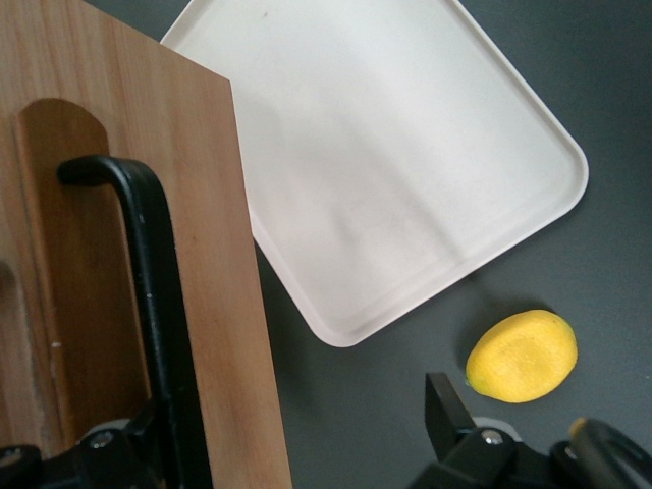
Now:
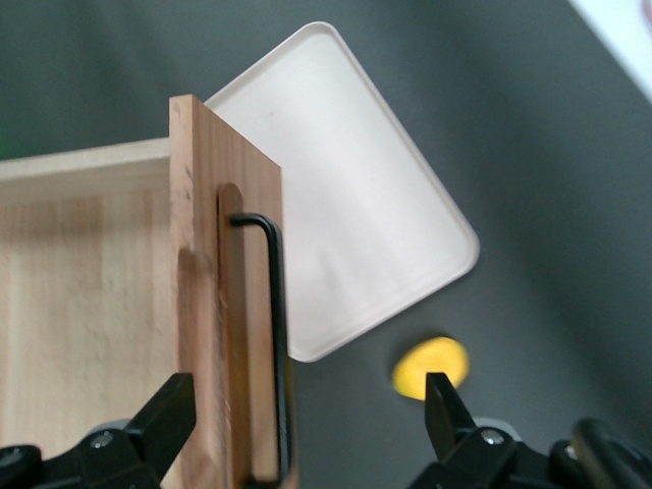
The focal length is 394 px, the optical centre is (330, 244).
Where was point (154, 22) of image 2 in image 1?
out of view
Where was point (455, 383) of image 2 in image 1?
[563, 377]
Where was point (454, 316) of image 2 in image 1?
[554, 276]
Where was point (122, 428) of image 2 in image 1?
on the gripper
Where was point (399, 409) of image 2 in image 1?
[476, 405]
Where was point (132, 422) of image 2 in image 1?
on the gripper
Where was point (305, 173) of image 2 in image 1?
[319, 92]
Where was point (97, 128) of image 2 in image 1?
hidden
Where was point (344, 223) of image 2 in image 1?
[380, 156]
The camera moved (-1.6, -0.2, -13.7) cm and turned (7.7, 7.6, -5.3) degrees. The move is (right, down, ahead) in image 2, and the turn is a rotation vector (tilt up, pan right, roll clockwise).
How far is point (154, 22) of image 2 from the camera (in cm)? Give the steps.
In image 1: out of view, so can't triangulate
Estimated depth ≈ 60.0 cm
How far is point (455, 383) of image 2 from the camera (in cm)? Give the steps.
In image 1: (563, 377)
Lens distortion: small
Corrected for the turn = (563, 377) rotated by (-7.7, -7.6, 5.3) degrees = (493, 447)
Disparity in y = 447 - 383 = 64 px
Pixels from centre = 447 - 244 = 203 px
Depth = (focal length * move down - pixels from centre * move ahead) / disparity = (394 * (-0.2) - 203 * (-13.7)) / 64 = (-78.8 - (-2781.1)) / 64 = 2702.3 / 64 = 42.2 cm
